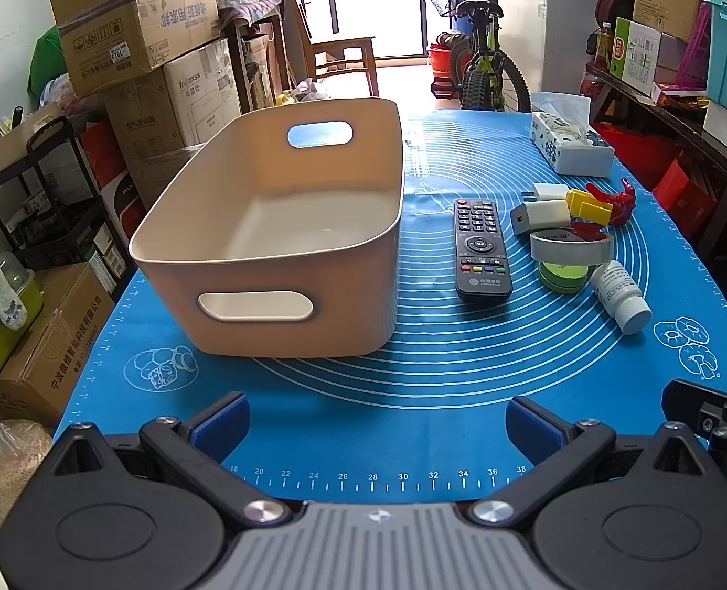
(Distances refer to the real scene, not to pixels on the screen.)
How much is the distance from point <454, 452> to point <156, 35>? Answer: 105.6cm
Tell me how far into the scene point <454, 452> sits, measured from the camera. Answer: 24.5cm
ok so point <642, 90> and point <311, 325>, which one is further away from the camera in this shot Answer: point <642, 90>
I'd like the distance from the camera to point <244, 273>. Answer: 23.1cm
